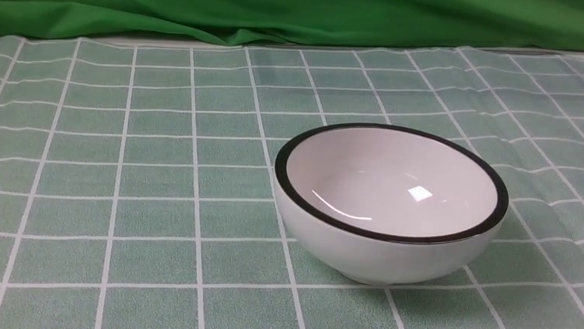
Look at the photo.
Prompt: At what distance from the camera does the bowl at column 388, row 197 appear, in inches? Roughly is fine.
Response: 15

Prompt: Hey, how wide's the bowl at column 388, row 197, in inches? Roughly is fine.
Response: 4

